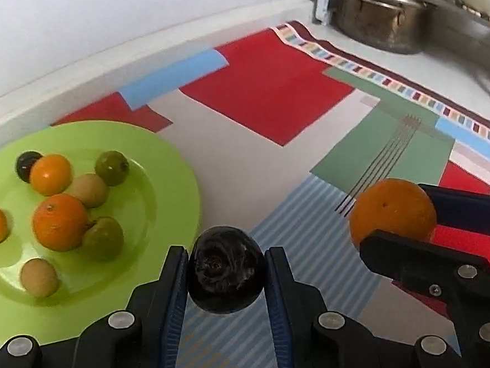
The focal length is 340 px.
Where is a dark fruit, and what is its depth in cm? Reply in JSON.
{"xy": [226, 276], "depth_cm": 10.7}
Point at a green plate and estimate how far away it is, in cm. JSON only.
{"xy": [104, 300], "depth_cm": 18.8}
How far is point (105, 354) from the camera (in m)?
0.065
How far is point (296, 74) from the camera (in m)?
0.435
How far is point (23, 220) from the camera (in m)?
0.238
